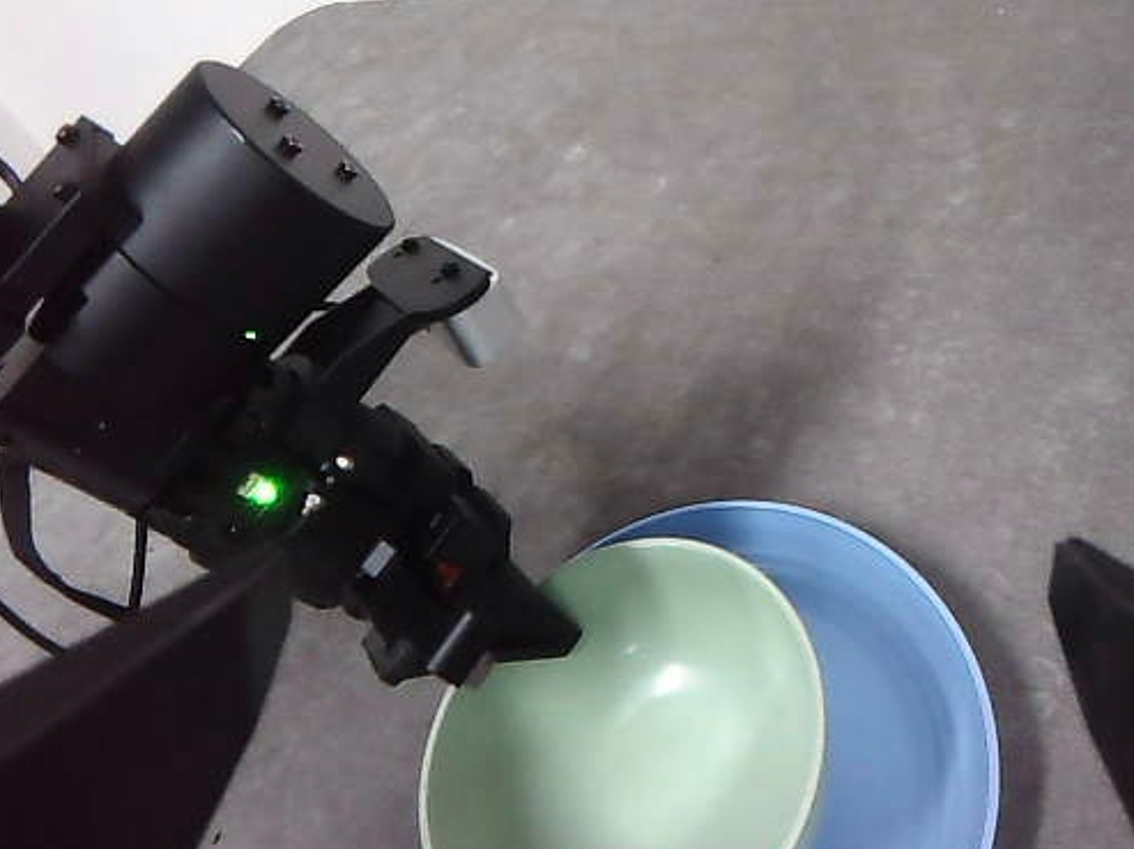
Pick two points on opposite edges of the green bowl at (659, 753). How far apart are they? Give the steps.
Physical size ≈ 12.7 cm
Edges: (440, 709), (822, 709)
Size in the image = 822 - 440 = 382 px
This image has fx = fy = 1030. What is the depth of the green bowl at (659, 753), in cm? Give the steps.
Distance = focal length * physical size / size in the image = 1030 * 12.7 / 382 = 34.2 cm
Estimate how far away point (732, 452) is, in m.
0.471
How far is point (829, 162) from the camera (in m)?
0.593
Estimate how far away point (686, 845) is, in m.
0.348
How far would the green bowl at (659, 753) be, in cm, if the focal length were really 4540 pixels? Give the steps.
Distance = focal length * physical size / size in the image = 4540 * 12.7 / 382 = 150.9 cm
